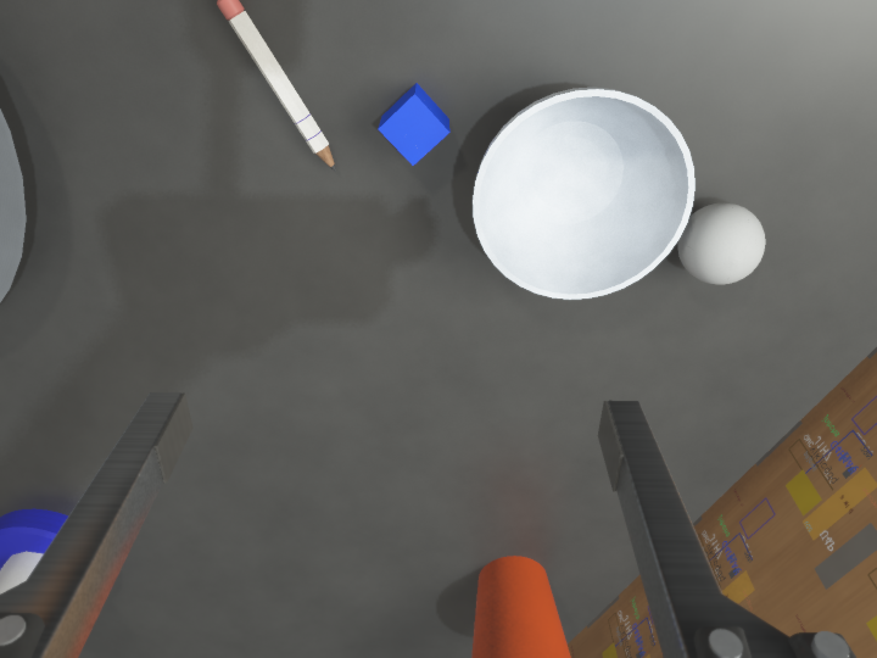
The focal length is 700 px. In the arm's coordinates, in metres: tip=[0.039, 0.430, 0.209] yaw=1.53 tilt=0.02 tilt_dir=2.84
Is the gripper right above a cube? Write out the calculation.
Cube: at (414, 124)
Spot straight below the gripper: (422, 139)
Offset right in the picture ≈ -0.003 m
Offset up in the picture ≈ 0.007 m
Picture right, in the arm's axes = (cos(yaw), sin(yaw)) = (cos(1.53), sin(1.53)) = (0.041, 0.999)
Picture up, in the arm's axes = (-sin(yaw), cos(yaw)) = (-0.999, 0.041)
Move = offset right * picture right + offset up * picture up = -0.003 * (0.041, 0.999) + 0.007 * (-0.999, 0.041) = (-0.007, -0.003) m
Goal = tip + move = (0.039, 0.430) + (-0.007, -0.003) = (0.032, 0.427) m
Length of the move = sqrt((-0.007)^2 + (-0.003)^2) = 0.008 m
Lined up (within 0.02 m)? 0.008 < 0.02, so yes
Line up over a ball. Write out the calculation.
Ball: at (721, 244)
Spot straight below the gripper: (422, 139)
Offset right in the picture ≈ 0.150 m
Offset up in the picture ≈ -0.046 m
Picture right, in the arm's axes = (cos(yaw), sin(yaw)) = (cos(1.53), sin(1.53)) = (0.041, 0.999)
Picture up, in the arm's axes = (-sin(yaw), cos(yaw)) = (-0.999, 0.041)
Move = offset right * picture right + offset up * picture up = 0.150 * (0.041, 0.999) + (-0.046) * (-0.999, 0.041) = (0.052, 0.148) m
Goal = tip + move = (0.039, 0.430) + (0.052, 0.148) = (0.091, 0.578) m
Length of the move = sqrt(0.052^2 + 0.148^2) = 0.157 m
Lined up before the move (within 0.02 m)? 0.157 >= 0.02, so no
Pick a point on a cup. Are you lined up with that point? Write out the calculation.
Cup: at (517, 612)
Spot straight below the gripper: (422, 139)
Offset right in the picture ≈ 0.066 m
Offset up in the picture ≈ -0.315 m
Picture right, in the arm's axes = (cos(yaw), sin(yaw)) = (cos(1.53), sin(1.53)) = (0.041, 0.999)
Picture up, in the arm's axes = (-sin(yaw), cos(yaw)) = (-0.999, 0.041)
Move = offset right * picture right + offset up * picture up = 0.066 * (0.041, 0.999) + (-0.315) * (-0.999, 0.041) = (0.317, 0.053) m
Goal = tip + move = (0.039, 0.430) + (0.317, 0.053) = (0.356, 0.483) m
Length of the move = sqrt(0.317^2 + 0.053^2) = 0.321 m
Lined up (within 0.02 m)? 0.321 >= 0.02, so no
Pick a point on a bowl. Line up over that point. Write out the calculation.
Bowl: at (582, 193)
Spot straight below the gripper: (422, 139)
Offset right in the picture ≈ 0.085 m
Offset up in the picture ≈ -0.034 m
Picture right, in the arm's axes = (cos(yaw), sin(yaw)) = (cos(1.53), sin(1.53)) = (0.041, 0.999)
Picture up, in the arm's axes = (-sin(yaw), cos(yaw)) = (-0.999, 0.041)
Move = offset right * picture right + offset up * picture up = 0.085 * (0.041, 0.999) + (-0.034) * (-0.999, 0.041) = (0.037, 0.084) m
Goal = tip + move = (0.039, 0.430) + (0.037, 0.084) = (0.076, 0.514) m
Length of the move = sqrt(0.037^2 + 0.084^2) = 0.092 m
Lined up before the move (within 0.02 m)? 0.092 >= 0.02, so no
